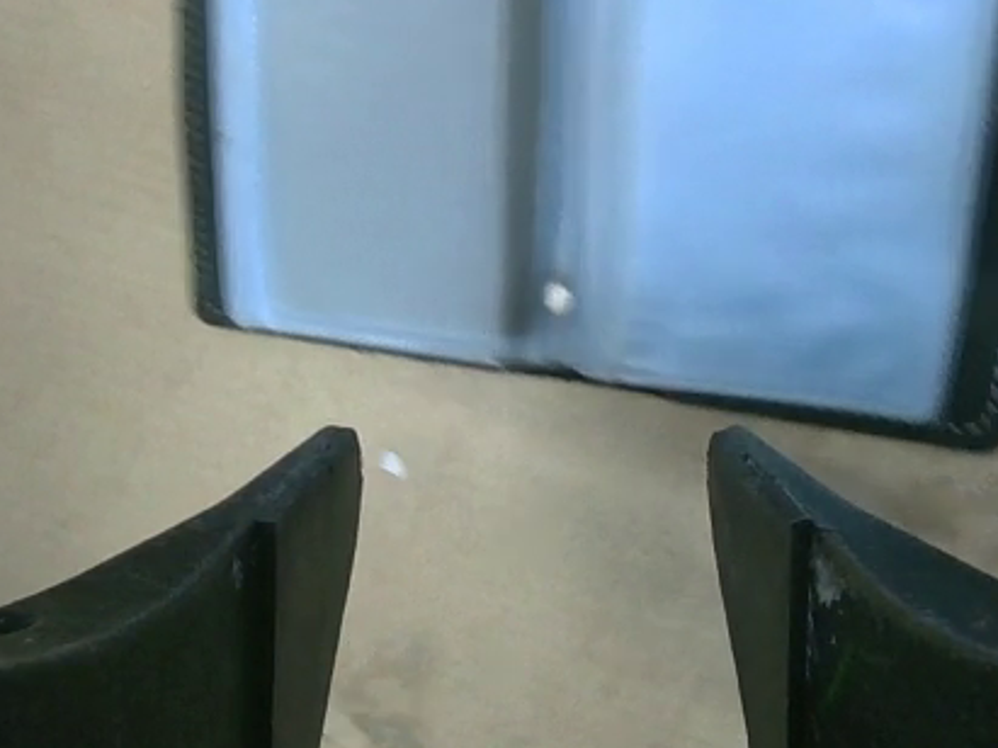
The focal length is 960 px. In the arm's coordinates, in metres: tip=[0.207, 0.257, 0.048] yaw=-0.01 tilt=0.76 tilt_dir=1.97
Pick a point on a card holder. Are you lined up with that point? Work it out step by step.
Card holder: pixel (661, 78)
Going straight down, the gripper lands at: (598, 395)
Error right in the image ≈ 0.014 m
Error up in the image ≈ 0.056 m
Image right, in the arm's axes = (cos(yaw), sin(yaw)) = (cos(-0.01), sin(-0.01)) = (1.000, -0.010)
Image up, in the arm's axes = (-sin(yaw), cos(yaw)) = (0.010, 1.000)
Move = error right × image right + error up × image up = 0.014 × (1.000, -0.010) + 0.056 × (0.010, 1.000) = (0.015, 0.056) m
New position = tip + move = (0.207, 0.257) + (0.015, 0.056) = (0.222, 0.313) m
Distance to move = √(0.015² + 0.056²) = 0.058 m
Lined up (within 0.02 m)? 0.058 ≥ 0.02, so no
